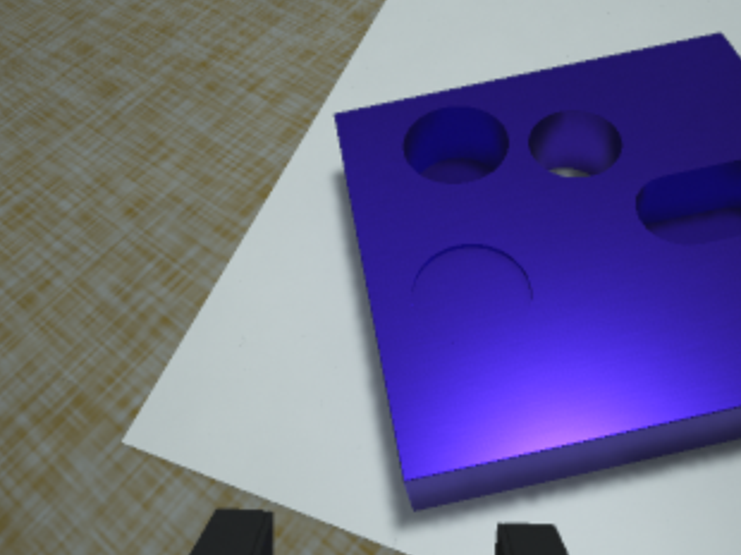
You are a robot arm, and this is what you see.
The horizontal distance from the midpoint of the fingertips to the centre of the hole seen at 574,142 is 22.8 centimetres.
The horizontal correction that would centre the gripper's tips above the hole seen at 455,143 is 22.0 centimetres.
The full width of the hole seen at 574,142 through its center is 4.5 centimetres.
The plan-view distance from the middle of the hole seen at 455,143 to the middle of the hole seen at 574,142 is 5.9 centimetres.
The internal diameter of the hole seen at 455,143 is 5.4 centimetres.
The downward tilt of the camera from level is 57°.
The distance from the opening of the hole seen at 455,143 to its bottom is 4.1 centimetres.
